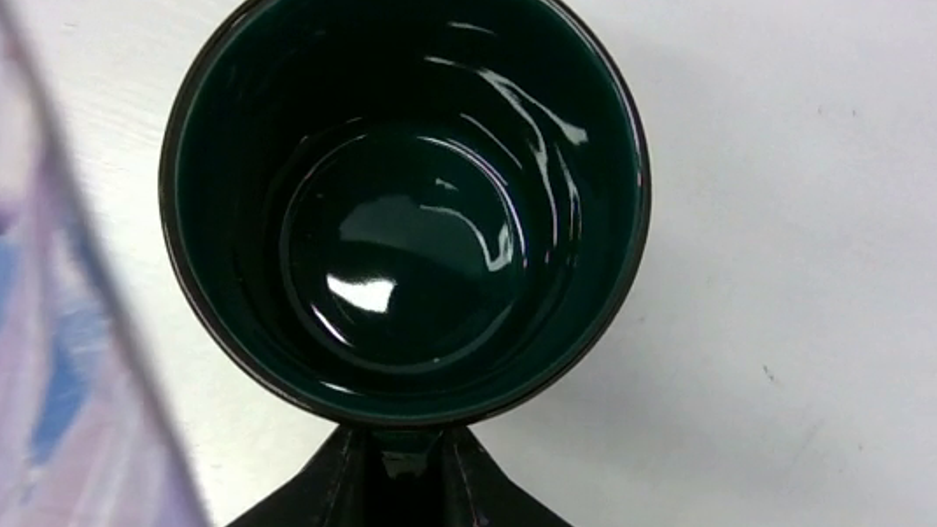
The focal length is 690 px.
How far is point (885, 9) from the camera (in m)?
0.277
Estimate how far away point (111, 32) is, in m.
0.272
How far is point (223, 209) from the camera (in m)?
0.148
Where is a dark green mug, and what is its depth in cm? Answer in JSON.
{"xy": [407, 182], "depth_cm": 17.7}
